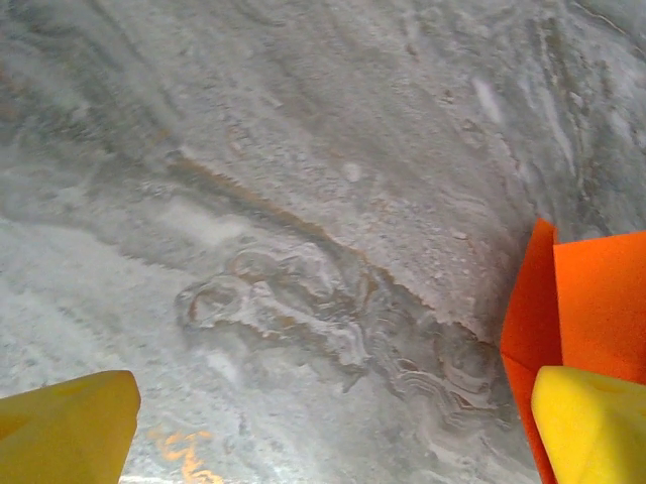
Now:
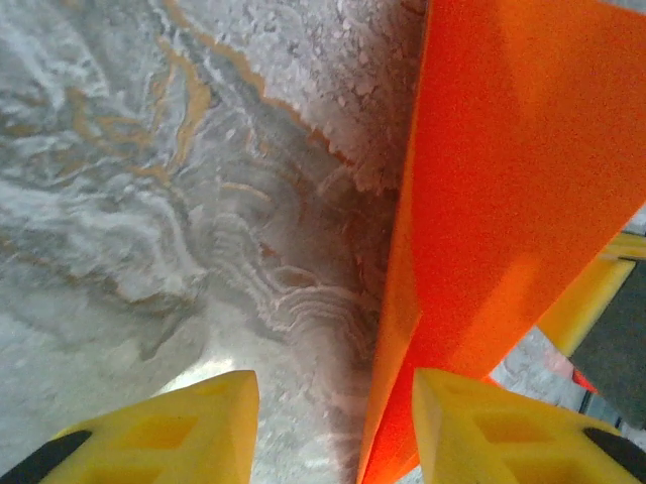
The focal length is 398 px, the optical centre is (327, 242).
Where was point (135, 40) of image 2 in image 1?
[353, 270]
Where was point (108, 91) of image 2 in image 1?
[344, 287]
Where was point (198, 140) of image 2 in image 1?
[370, 302]
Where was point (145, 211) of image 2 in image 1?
[351, 329]
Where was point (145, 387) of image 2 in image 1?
[343, 406]
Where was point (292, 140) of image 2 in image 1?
[405, 300]
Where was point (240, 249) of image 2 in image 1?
[383, 347]
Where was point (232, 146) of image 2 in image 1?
[382, 304]
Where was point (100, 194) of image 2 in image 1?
[338, 322]
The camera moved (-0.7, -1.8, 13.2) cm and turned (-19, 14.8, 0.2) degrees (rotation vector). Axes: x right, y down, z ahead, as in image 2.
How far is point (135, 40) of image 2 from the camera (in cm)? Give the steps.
Match in image 1: (353, 270)
Lens distortion: small
With the camera's turn undone = (353, 270) rotated by (19, -14.8, -0.2) degrees = (247, 134)
Disparity in x = 247 - 135 = 112 px
Pixels from centre = 247 - 327 = -80 px
Depth = (focal length · move right - pixels from centre · move ahead) / disparity = (398 · (-0.7) - (-80) · 13.2) / 112 = (-278.6 - (-1056)) / 112 = 777.4 / 112 = 6.9 cm
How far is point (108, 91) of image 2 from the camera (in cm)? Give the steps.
Match in image 1: (344, 287)
Lens distortion: small
With the camera's turn undone = (344, 287) rotated by (19, -14.8, -0.2) degrees = (238, 152)
Disparity in x = 238 - 108 = 130 px
Pixels from centre = 238 - 327 = -89 px
Depth = (focal length · move right - pixels from centre · move ahead) / disparity = (398 · (-0.7) - (-89) · 13.2) / 130 = (-278.6 - (-1174.8)) / 130 = 896.2 / 130 = 6.9 cm
